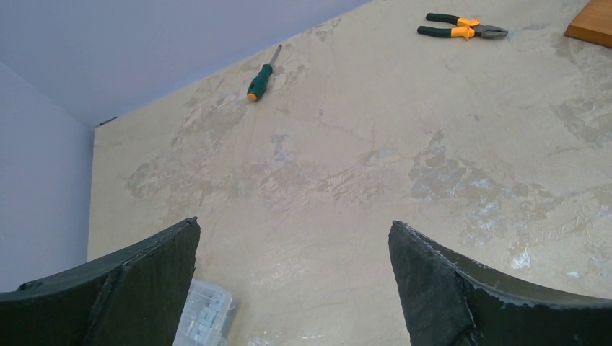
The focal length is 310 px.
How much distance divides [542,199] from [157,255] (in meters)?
0.42

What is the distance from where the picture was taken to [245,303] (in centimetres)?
38.8

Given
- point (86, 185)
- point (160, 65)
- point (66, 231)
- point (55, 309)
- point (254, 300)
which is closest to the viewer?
point (55, 309)

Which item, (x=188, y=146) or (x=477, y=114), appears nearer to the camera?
(x=477, y=114)

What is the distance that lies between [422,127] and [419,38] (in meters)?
0.20

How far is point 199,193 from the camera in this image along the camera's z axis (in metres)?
0.49

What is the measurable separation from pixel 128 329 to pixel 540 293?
107 millimetres

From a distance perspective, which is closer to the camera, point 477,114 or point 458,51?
point 477,114

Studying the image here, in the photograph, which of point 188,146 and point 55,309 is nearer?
point 55,309

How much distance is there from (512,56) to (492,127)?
0.15m

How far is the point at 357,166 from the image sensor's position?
1.482 feet

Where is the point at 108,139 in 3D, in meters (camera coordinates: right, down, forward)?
(-0.408, -0.073, 0.620)

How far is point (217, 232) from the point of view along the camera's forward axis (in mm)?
450

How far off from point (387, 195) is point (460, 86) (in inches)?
8.62

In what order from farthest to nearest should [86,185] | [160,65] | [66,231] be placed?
[160,65], [86,185], [66,231]

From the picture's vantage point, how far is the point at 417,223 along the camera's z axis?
0.39m

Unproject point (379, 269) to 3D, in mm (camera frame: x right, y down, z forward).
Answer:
(82, 113, 371)

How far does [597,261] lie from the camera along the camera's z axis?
1.061 ft

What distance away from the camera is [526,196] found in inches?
14.72

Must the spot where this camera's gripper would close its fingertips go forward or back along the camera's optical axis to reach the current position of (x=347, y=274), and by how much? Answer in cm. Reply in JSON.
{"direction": "forward", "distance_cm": 22.9}

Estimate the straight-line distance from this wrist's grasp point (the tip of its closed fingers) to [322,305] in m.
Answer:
0.25

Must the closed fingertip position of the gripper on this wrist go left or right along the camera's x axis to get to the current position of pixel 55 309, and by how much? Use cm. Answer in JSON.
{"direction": "left", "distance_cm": 4.4}

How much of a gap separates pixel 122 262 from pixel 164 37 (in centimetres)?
60.7

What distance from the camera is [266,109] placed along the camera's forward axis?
1.826 feet

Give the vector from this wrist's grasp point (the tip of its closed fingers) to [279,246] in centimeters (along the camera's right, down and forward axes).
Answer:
(-3.4, 7.0, 26.9)

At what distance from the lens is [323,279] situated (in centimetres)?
38.1

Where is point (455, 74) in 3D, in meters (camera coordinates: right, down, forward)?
(0.232, -0.163, 0.495)
